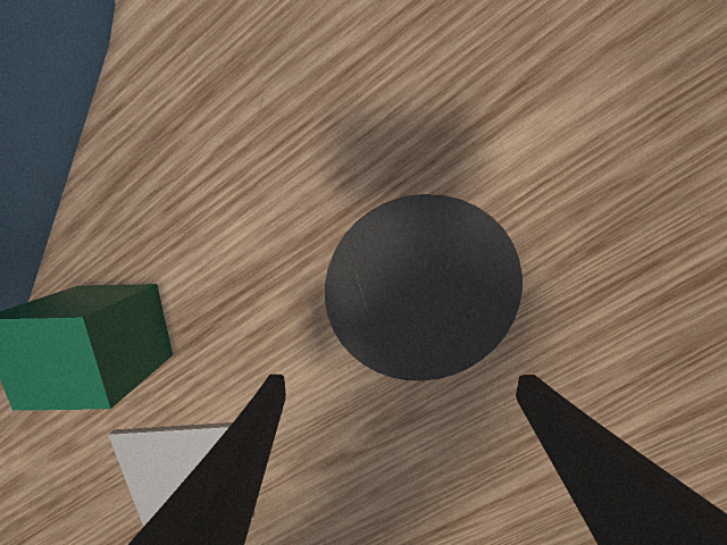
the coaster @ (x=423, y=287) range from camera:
138 millimeters
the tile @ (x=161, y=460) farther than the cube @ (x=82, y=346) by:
59 millimeters
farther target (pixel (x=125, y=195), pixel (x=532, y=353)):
Pixel (x=532, y=353)
